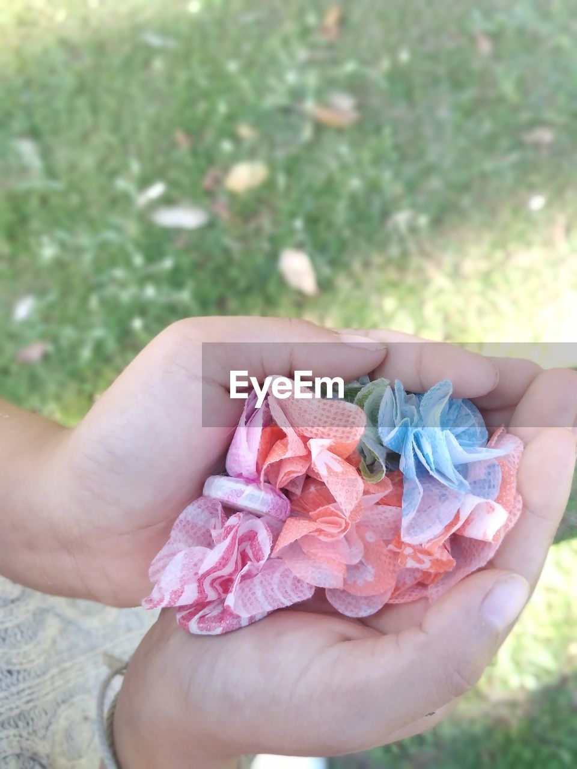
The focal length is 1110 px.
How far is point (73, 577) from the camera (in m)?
0.394
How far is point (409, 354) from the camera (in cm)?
37.2
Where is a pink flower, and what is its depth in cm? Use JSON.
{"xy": [222, 571], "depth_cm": 33.9}
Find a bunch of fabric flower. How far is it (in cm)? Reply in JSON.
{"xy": [341, 507], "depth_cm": 33.9}
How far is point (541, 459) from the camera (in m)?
0.340
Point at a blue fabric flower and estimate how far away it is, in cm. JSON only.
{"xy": [427, 450], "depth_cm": 34.0}
